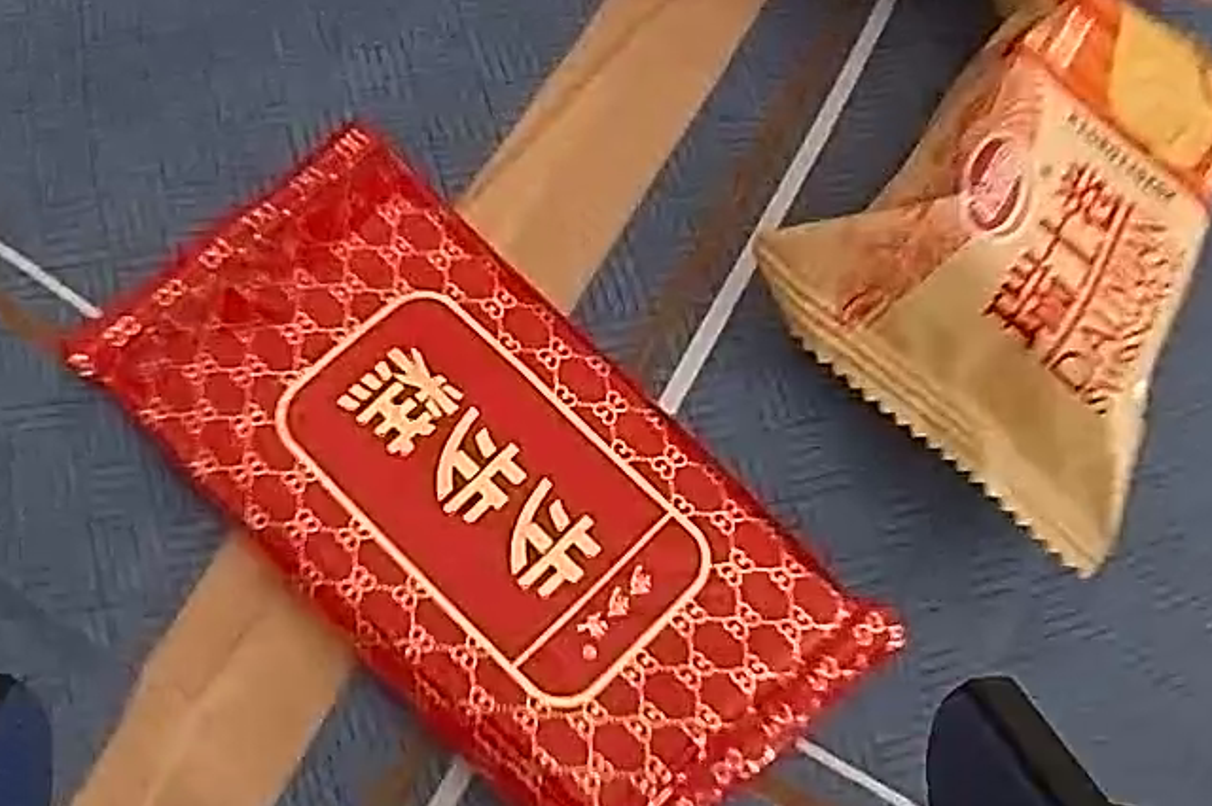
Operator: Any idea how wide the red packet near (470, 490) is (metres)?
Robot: 0.053 m
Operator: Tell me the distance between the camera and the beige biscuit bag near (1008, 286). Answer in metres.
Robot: 0.145 m
